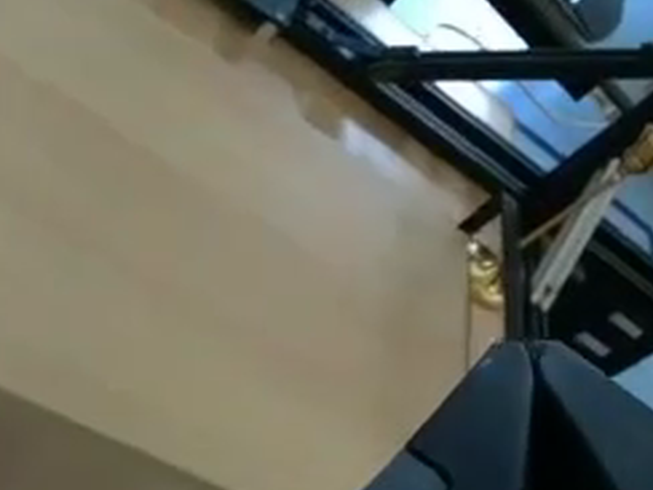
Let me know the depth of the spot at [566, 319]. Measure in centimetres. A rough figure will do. ~92 centimetres
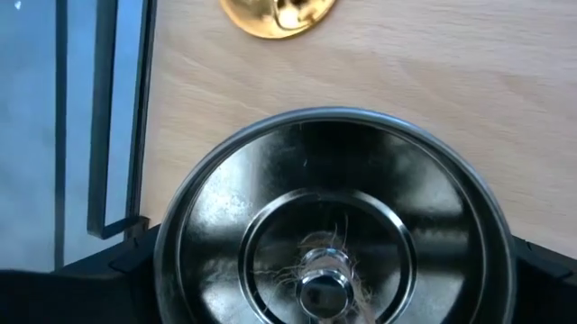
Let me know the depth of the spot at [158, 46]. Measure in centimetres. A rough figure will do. ~17 centimetres
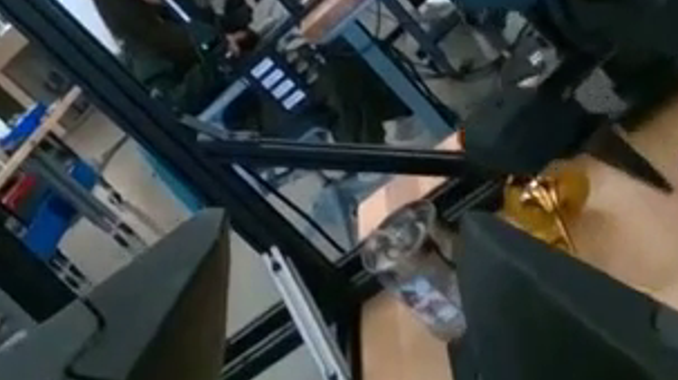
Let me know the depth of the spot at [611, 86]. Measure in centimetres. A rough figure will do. ~65 centimetres
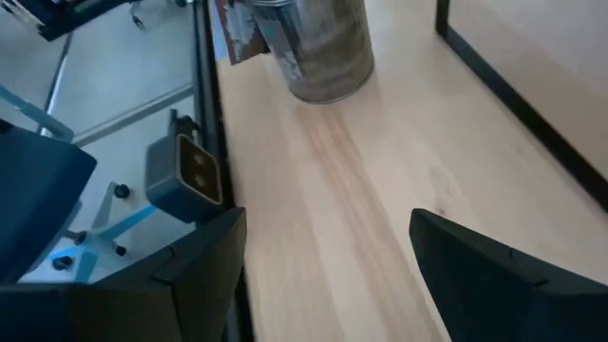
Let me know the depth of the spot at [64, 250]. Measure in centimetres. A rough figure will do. ~122 centimetres
